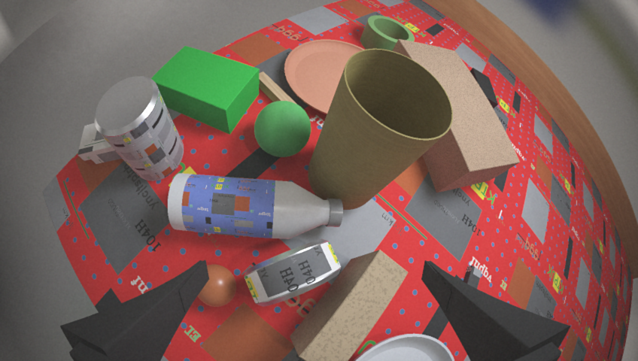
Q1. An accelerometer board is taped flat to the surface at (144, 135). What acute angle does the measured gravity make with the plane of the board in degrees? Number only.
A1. 0

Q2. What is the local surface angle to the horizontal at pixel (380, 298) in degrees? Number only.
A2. 0

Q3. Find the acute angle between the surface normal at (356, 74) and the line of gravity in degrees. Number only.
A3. 90

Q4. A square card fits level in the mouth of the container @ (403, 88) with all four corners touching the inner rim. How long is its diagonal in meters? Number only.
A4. 0.090

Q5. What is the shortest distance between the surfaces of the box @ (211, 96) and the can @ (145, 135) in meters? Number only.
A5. 0.031

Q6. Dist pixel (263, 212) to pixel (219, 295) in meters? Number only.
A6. 0.088

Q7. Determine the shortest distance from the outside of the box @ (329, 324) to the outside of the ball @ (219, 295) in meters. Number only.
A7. 0.071

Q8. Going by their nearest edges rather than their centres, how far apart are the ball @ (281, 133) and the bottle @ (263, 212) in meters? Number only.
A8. 0.034

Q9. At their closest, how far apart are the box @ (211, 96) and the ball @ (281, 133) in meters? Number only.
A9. 0.032

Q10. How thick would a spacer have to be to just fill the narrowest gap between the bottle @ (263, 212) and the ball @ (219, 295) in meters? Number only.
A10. 0.031

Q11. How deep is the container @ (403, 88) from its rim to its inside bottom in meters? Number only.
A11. 0.159

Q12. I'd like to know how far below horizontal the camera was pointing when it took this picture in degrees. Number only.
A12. 64

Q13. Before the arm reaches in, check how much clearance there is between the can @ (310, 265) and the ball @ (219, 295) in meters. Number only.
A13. 0.014

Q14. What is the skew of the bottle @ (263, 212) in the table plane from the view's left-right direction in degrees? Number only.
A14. 0

